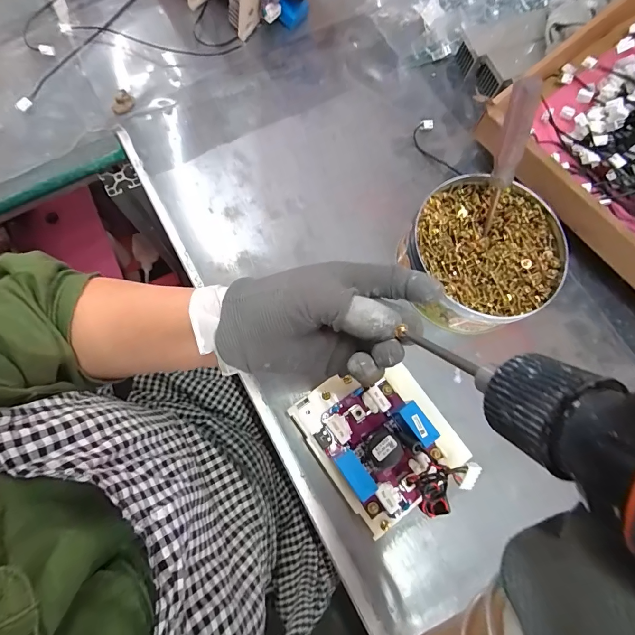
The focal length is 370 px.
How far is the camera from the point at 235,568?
0.927 ft

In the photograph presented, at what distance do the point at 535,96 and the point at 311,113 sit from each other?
0.25 m

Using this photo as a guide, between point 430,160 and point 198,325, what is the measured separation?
34.5 centimetres

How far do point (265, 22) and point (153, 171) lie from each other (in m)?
0.24

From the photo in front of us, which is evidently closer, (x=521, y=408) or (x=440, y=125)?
(x=521, y=408)

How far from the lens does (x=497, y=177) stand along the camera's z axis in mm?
323

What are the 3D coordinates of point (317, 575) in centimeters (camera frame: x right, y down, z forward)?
(0.0, 32.8, 46.4)

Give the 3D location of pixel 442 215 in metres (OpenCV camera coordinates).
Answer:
(0.123, -0.101, 0.361)

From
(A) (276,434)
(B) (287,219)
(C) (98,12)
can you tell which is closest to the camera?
(A) (276,434)

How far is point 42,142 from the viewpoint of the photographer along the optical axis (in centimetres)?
40.6

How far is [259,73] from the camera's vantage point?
44.6cm

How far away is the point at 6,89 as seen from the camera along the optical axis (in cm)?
41.3

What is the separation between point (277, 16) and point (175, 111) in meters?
0.18

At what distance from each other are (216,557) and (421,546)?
7.24 inches

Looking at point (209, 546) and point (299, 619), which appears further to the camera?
point (299, 619)

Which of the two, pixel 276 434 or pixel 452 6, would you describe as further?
pixel 452 6

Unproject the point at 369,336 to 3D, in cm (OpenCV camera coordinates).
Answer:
(3.0, 1.1, 21.2)

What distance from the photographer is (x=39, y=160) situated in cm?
39.9

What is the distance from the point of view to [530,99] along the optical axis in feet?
0.90

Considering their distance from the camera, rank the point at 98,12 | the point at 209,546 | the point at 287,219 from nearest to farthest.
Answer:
the point at 209,546
the point at 287,219
the point at 98,12

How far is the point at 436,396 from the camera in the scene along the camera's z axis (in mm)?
362

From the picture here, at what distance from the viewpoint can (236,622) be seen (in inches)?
9.08

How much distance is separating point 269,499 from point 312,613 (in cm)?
16.4
